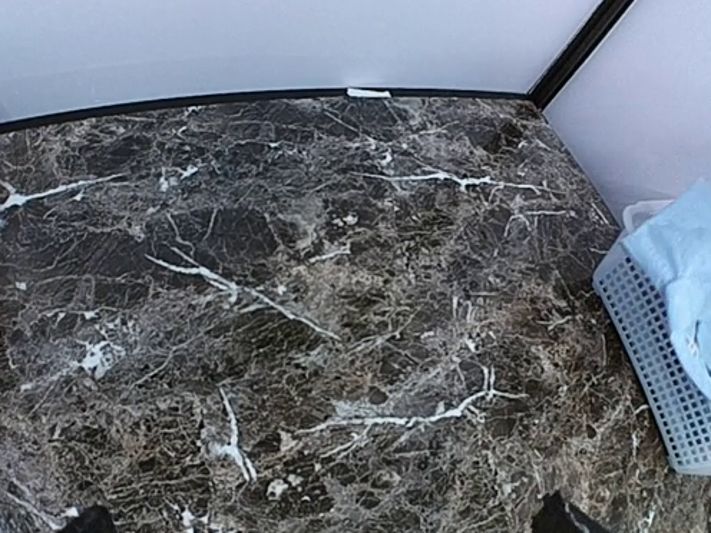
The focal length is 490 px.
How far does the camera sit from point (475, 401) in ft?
1.37

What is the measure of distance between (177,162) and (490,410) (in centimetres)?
36.5

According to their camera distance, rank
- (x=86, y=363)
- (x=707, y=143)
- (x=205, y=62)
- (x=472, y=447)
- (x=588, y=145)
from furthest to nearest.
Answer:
1. (x=588, y=145)
2. (x=707, y=143)
3. (x=205, y=62)
4. (x=472, y=447)
5. (x=86, y=363)

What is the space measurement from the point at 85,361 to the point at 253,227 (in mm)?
184

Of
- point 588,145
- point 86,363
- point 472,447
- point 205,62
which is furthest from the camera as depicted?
point 588,145

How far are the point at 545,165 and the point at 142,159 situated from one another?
53.5cm

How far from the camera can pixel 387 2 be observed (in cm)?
50.5

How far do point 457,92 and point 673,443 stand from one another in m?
0.55

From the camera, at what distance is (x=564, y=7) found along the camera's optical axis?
0.63 meters

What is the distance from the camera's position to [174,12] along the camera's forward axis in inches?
15.62

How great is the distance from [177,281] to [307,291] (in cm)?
10.9

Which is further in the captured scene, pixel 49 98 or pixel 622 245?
pixel 622 245

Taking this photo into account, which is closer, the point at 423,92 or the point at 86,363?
the point at 86,363

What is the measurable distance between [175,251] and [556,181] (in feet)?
1.73

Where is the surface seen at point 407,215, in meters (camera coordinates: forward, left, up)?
(0.502, -0.054, 0.052)

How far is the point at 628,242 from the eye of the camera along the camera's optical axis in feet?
1.57

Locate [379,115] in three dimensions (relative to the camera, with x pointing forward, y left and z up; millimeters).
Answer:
(573, -30, 181)

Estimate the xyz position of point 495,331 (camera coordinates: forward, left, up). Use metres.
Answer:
(0.469, -0.138, -0.063)

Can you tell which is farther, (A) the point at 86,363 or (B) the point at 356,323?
(B) the point at 356,323

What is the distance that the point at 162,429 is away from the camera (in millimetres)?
308

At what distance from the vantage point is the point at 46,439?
0.27 m

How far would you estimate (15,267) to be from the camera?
1.043 ft

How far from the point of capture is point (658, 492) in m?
0.45
